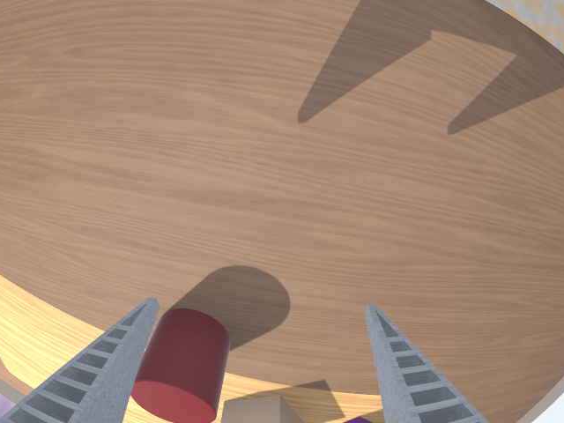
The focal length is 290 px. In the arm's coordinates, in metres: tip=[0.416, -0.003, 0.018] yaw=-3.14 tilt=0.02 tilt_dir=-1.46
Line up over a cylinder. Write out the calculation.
Cylinder: pixel (183, 367)
Where the gripper would land: (271, 216)
Error right in the picture ≈ -0.054 m
Error up in the picture ≈ -0.082 m
Picture right, in the arm's axes = (cos(yaw), sin(yaw)) = (cos(-3.14), sin(-3.14)) = (-1.000, -0.002)
Picture up, in the arm's axes = (-sin(yaw), cos(yaw)) = (0.002, -1.000)
Move = error right × picture right + error up × picture up = -0.054 × (-1.000, -0.002) + (-0.082) × (0.002, -1.000) = (0.054, 0.082) m
Goal = tip + move = (0.416, -0.003) + (0.054, 0.082) = (0.470, 0.079) m
Length of the move = √(0.054² + 0.082²) = 0.098 m
Already lined up (within 0.02 m)? 0.098 ≥ 0.02, so no
